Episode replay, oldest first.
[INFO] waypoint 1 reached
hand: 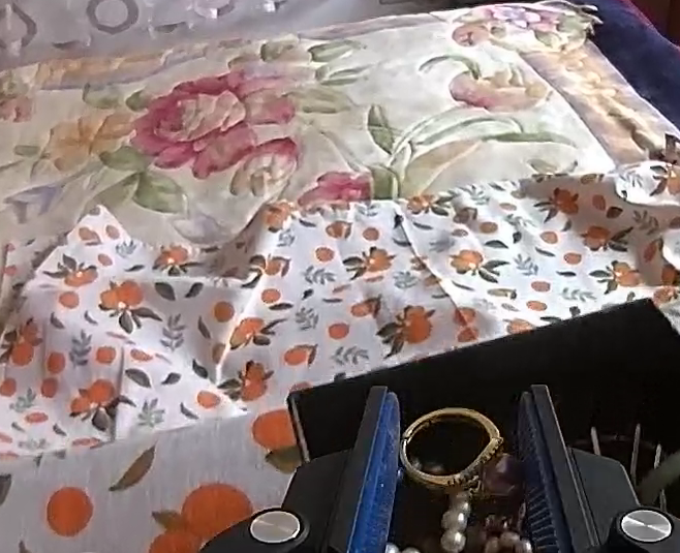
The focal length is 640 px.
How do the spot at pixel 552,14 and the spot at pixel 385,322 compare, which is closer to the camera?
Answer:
the spot at pixel 385,322
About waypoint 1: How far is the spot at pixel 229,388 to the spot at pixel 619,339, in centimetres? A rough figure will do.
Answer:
approx. 46 centimeters
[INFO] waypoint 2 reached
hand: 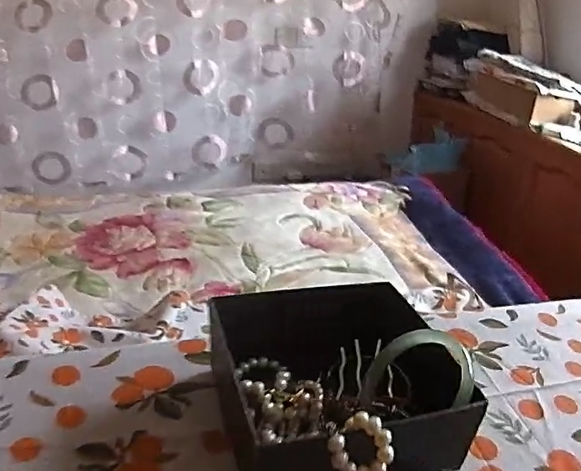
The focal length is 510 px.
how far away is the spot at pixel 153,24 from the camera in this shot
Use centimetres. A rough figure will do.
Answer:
approx. 186 centimeters
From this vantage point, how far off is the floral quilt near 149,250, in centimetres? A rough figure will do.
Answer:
approx. 110 centimeters
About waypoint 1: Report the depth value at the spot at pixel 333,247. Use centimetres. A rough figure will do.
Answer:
approx. 73 centimeters
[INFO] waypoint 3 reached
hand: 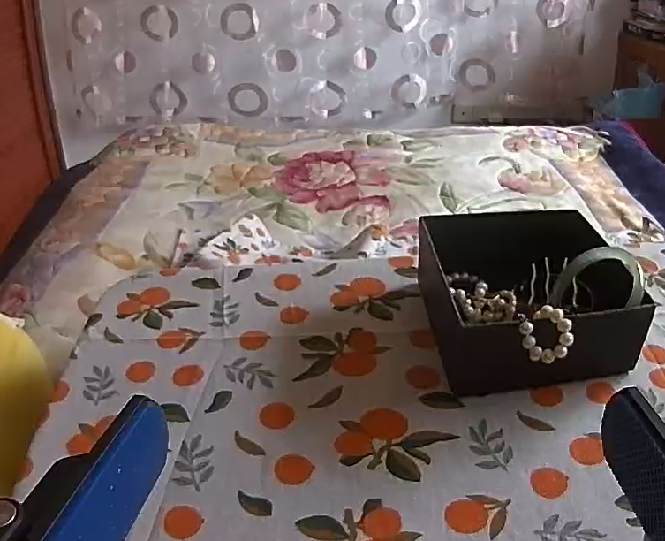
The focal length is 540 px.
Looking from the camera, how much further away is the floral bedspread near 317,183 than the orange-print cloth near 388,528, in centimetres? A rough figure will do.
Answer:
approx. 97 centimeters
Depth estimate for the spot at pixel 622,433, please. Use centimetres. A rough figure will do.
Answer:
approx. 10 centimeters
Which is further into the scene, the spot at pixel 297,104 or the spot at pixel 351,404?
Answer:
the spot at pixel 297,104
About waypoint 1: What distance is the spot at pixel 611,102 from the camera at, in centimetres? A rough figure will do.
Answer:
approx. 94 centimeters
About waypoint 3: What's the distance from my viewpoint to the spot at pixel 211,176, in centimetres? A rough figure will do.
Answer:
approx. 126 centimeters
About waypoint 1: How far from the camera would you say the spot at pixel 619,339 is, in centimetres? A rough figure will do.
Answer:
approx. 20 centimeters
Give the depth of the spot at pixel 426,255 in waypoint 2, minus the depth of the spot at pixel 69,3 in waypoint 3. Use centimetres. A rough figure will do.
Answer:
-64 centimeters
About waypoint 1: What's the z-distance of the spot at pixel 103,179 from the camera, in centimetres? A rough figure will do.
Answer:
approx. 89 centimeters
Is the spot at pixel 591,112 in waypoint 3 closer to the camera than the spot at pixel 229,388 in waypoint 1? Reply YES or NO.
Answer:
NO
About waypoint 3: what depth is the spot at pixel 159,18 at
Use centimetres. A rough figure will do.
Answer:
approx. 192 centimeters
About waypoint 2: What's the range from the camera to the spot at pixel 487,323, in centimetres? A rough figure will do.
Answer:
approx. 42 centimeters
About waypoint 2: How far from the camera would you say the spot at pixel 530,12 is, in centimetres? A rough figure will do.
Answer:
approx. 190 centimeters
